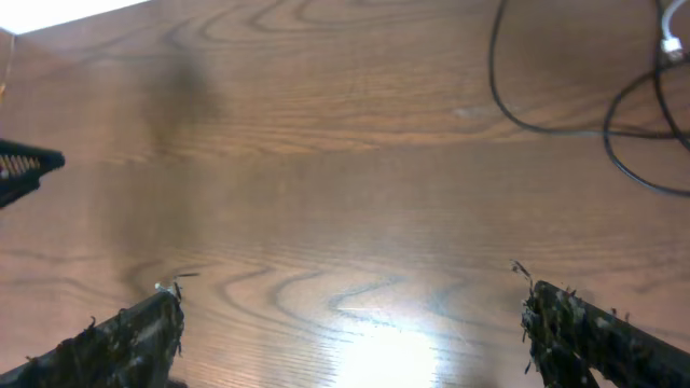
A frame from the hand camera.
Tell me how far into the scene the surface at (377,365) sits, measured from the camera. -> The range from the camera to the surface at (377,365) is 0.463 metres.
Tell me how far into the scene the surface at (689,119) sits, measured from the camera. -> The range from the camera to the surface at (689,119) is 0.390 metres.
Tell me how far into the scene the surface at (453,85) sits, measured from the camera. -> The range from the camera to the surface at (453,85) is 0.486 metres.
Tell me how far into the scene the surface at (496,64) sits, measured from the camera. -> The range from the camera to the surface at (496,64) is 0.471 metres.
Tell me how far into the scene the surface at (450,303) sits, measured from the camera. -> The range from the camera to the surface at (450,303) is 0.445 metres.
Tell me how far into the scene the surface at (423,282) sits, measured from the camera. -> The range from the camera to the surface at (423,282) is 0.460 metres.
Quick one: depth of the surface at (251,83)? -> Measured from the camera, the surface at (251,83) is 0.605 metres away.
